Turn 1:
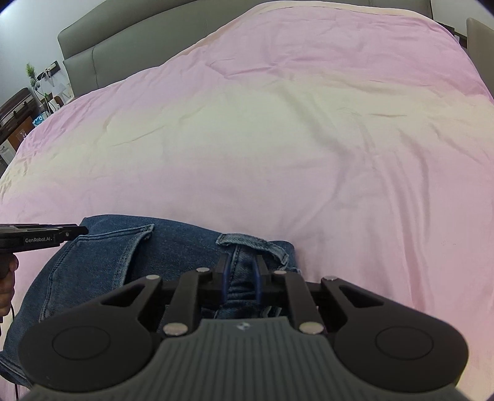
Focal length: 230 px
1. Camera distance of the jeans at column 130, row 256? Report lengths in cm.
approx. 16.9 centimetres
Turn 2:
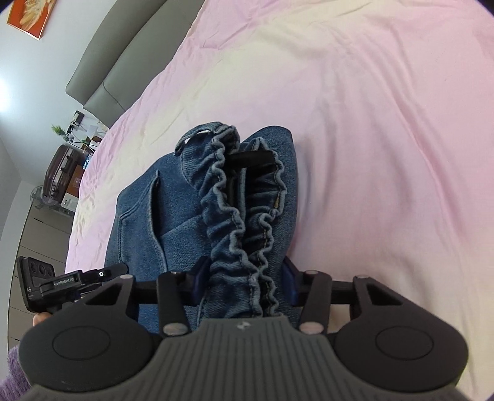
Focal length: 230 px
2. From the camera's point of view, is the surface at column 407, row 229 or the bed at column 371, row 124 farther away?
the bed at column 371, row 124
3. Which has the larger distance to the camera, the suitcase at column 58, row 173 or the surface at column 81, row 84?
the suitcase at column 58, row 173
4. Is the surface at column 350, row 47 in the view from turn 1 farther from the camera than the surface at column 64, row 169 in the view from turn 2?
no
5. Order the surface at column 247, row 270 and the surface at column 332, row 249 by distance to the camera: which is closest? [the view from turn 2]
the surface at column 247, row 270
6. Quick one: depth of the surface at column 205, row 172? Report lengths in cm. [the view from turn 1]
approx. 28.3 centimetres
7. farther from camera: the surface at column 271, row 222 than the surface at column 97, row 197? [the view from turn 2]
no
